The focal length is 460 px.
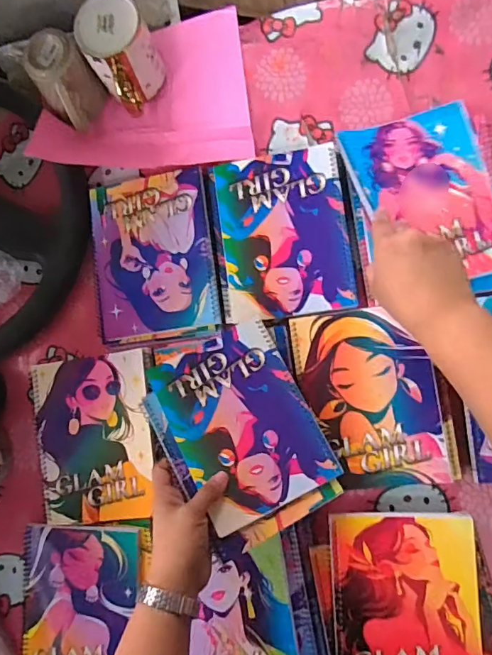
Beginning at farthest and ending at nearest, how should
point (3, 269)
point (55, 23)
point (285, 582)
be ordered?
point (55, 23) > point (3, 269) > point (285, 582)

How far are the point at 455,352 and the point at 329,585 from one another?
30.3 centimetres

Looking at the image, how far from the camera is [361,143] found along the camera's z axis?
0.534 metres

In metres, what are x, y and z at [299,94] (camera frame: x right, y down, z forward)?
(0.066, -0.291, 0.589)

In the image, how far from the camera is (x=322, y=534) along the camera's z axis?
0.517m

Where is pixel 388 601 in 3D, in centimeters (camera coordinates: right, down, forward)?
(15.4, 29.6, 48.7)

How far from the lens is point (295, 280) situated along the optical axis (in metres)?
0.549

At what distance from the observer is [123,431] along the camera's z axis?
21.39 inches

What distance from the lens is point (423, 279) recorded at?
1.314 ft

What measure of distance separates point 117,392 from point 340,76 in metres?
0.477

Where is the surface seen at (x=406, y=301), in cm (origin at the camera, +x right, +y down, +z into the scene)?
(14.1, -2.3, 41.0)

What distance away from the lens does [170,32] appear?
60.9 cm

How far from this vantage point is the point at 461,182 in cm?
52.8

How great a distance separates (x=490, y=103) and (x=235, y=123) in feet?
0.983

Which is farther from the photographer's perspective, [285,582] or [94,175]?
[94,175]

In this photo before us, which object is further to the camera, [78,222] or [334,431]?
[78,222]

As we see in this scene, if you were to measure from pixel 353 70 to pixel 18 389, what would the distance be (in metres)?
0.584

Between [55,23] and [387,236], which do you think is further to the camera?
[55,23]

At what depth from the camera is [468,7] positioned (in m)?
0.569

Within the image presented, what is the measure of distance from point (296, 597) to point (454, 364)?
0.321m

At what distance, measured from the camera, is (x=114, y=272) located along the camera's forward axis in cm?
57.6

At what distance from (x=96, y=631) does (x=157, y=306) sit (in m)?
0.399

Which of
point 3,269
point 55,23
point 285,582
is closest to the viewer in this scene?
point 285,582
